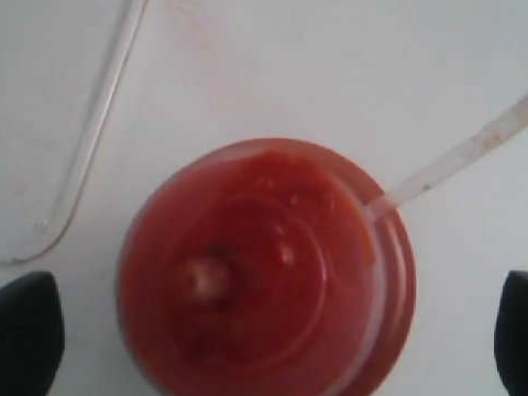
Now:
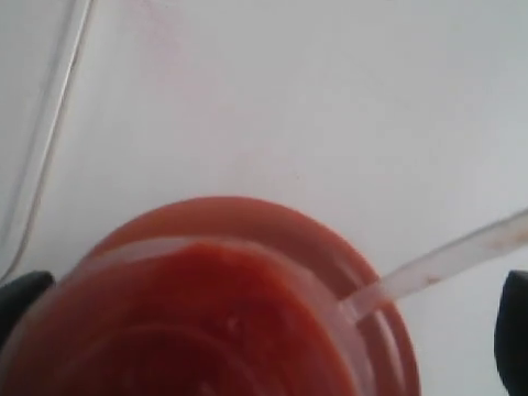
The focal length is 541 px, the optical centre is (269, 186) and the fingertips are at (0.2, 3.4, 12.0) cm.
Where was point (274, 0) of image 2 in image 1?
[299, 10]
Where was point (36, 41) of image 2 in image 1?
[92, 41]
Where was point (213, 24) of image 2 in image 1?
[246, 31]
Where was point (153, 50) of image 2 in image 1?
[193, 52]
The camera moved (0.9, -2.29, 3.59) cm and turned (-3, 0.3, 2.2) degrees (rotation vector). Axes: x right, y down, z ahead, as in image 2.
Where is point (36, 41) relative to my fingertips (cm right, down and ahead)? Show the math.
Same point in image 1: (92, 41)
Lens distortion: small
Corrected for the turn = (92, 41) rotated by (3, -0.3, -2.2) degrees = (80, 17)
Parallax in x = 80 − 36 = 44 px
Pixels from centre = 80 − 269 = -189 px
Depth = (focal length × move right − pixels from centre × move ahead) / parallax = (541 × 0.9 − (-189) × 3.59) / 44 = (486.9 − (-678.51)) / 44 = 1165.41 / 44 = 26.5 cm
Right of the camera ≈ -11.3 cm
Down from the camera ≈ -7.1 cm
Offset = (right, down, depth) − fingertips = (-11.3, -7.1, 26.5) − (0.2, 3.4, 12.0) = (-11.5, -10.5, 14.5) cm
Between the fingers? no
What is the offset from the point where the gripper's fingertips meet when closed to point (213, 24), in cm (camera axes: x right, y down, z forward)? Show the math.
Same point in image 1: (246, 31)
Lens distortion: small
Corrected for the turn = (246, 31) rotated by (3, -0.3, -2.2) degrees = (236, 1)
Parallax in x = 236 − 213 = 23 px
Pixels from centre = 236 − 269 = -33 px
Depth = (focal length × move right − pixels from centre × move ahead) / parallax = (541 × 0.9 − (-33) × 3.59) / 23 = (486.9 − (-118.47)) / 23 = 605.37 / 23 = 26.3 cm
Right of the camera = (x − centre x) × depth / focal length = (213 − 269) × 26.3 / 541 = -2.7 cm
Down from the camera = (y − centre y) × depth / focal length = (24 − 186) × 26.3 / 541 = -7.9 cm
Offset = (right, down, depth) − fingertips = (-2.7, -7.9, 26.3) − (0.2, 3.4, 12.0) = (-2.9, -11.3, 14.3) cm
Between the fingers? no
